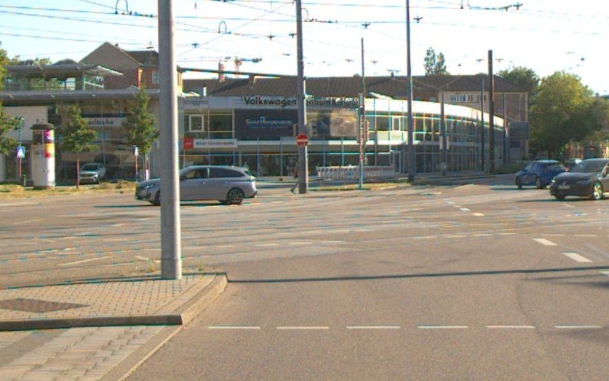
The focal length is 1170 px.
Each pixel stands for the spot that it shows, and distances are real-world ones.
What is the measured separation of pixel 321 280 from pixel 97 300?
4.18m

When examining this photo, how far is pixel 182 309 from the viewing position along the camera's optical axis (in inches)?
466

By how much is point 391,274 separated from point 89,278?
4305 millimetres

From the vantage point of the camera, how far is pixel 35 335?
429 inches

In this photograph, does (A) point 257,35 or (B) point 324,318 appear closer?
(B) point 324,318

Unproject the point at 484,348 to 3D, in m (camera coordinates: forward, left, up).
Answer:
(10.19, -1.57, -1.31)

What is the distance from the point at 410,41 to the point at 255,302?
214ft

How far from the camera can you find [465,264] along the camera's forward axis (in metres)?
18.3

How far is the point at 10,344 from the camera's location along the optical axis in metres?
10.4

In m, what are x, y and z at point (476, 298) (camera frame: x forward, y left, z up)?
(14.18, -2.08, -1.24)

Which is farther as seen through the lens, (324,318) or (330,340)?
(324,318)

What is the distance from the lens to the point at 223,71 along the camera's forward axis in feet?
188

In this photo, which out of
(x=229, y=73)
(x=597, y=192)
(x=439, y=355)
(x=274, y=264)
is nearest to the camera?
(x=439, y=355)

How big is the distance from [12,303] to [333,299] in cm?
368

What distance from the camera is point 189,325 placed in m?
11.5

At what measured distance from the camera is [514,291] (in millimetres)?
14785

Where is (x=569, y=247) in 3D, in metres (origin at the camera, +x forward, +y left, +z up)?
(21.18, -4.81, -0.98)

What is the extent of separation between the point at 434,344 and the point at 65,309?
3861 mm

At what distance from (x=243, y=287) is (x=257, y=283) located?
509mm

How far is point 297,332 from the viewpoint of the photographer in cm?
1113

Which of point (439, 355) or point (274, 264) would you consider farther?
point (274, 264)

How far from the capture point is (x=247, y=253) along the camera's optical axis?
2013cm

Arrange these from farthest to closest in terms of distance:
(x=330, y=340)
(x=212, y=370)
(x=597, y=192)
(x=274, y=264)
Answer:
(x=597, y=192), (x=274, y=264), (x=330, y=340), (x=212, y=370)
